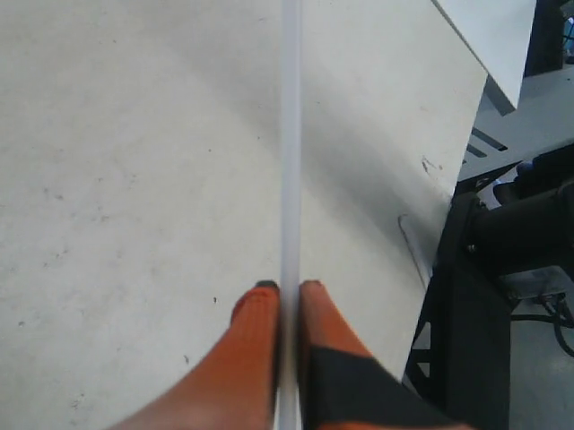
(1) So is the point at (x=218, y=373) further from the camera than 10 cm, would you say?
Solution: no
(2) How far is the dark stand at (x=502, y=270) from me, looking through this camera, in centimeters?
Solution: 42.6 cm
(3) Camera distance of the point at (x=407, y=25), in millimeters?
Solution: 579 mm
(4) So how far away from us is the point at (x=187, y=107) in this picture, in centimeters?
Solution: 31.6 cm
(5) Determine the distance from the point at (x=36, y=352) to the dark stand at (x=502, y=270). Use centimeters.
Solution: 39.1 cm
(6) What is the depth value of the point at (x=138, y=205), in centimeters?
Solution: 26.7 cm
